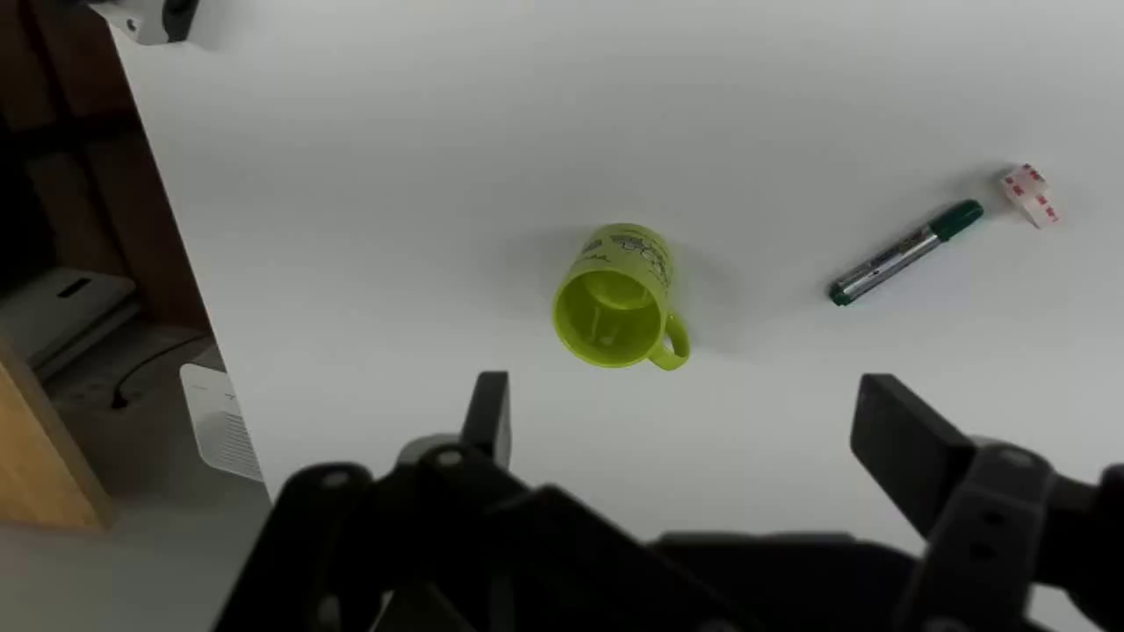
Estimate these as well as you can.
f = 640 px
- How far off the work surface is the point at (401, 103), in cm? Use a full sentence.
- Measured up from the work surface, the point at (401, 103) is at 0.0 centimetres.
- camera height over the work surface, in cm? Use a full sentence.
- The camera is 51.5 centimetres above the work surface.
